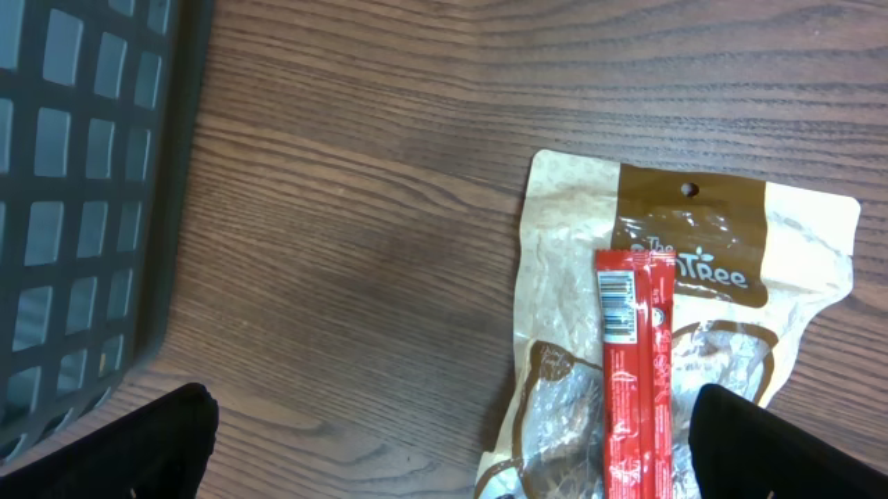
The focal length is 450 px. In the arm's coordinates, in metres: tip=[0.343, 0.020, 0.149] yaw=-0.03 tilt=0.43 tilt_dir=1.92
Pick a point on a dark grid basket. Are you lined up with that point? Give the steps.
Dark grid basket: at (97, 117)
Going straight down, the gripper lands at: (490, 295)
Gap right in the picture ≈ -0.164 m
Gap up in the picture ≈ 0.084 m
Picture right, in the arm's axes = (cos(yaw), sin(yaw)) = (cos(-0.03), sin(-0.03)) = (1.000, -0.030)
Picture up, in the arm's axes = (-sin(yaw), cos(yaw)) = (0.030, 1.000)
Move = gap right · picture right + gap up · picture up = -0.164 · (1.000, -0.030) + 0.084 · (0.030, 1.000) = (-0.161, 0.089) m
New position = tip + move = (0.343, 0.020) + (-0.161, 0.089) = (0.182, 0.109) m
Length of the move = √((-0.161)² + 0.089²) = 0.184 m
Lined up (within 0.02 m)? 0.184 ≥ 0.02, so no
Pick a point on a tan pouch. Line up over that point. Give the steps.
Tan pouch: at (759, 234)
Going straight down, the gripper lands at: (490, 295)
Gap right in the picture ≈ 0.127 m
Gap up in the picture ≈ 0.036 m
Picture right, in the arm's axes = (cos(yaw), sin(yaw)) = (cos(-0.03), sin(-0.03)) = (1.000, -0.030)
Picture up, in the arm's axes = (-sin(yaw), cos(yaw)) = (0.030, 1.000)
Move = gap right · picture right + gap up · picture up = 0.127 · (1.000, -0.030) + 0.036 · (0.030, 1.000) = (0.128, 0.032) m
New position = tip + move = (0.343, 0.020) + (0.128, 0.032) = (0.471, 0.052) m
Length of the move = √(0.128² + 0.032²) = 0.132 m
Lined up already (within 0.02 m)? 0.132 ≥ 0.02, so no
